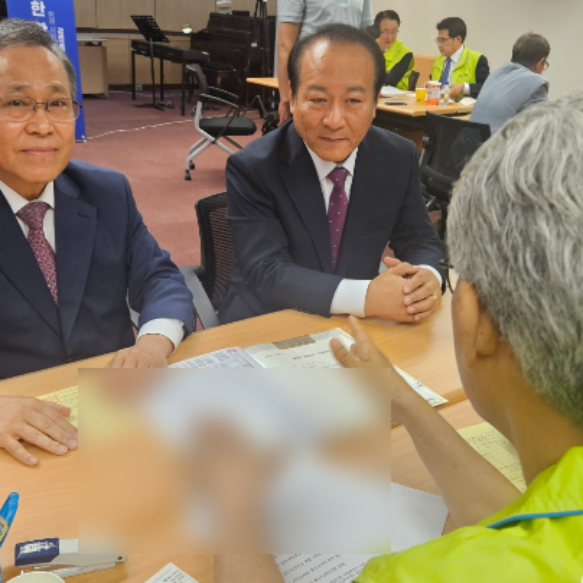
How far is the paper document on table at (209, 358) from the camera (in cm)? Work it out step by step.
Edge pixels: (168, 366), (257, 363)
Physical size ≈ 19.6 cm
Apparent size = √((257 - 168)² + (366 - 363)²) = 89 px
Focal length ≈ 630 px
Distance from the camera = focal length × physical size / apparent size = 630 × 19.6 / 89 = 138.7 cm
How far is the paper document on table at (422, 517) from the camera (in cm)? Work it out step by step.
Edge pixels: (395, 483), (395, 552)
Physical size ≈ 10.6 cm
Apparent size = 552 - 483 = 69 px
Distance from the camera = focal length × physical size / apparent size = 630 × 10.6 / 69 = 96.8 cm
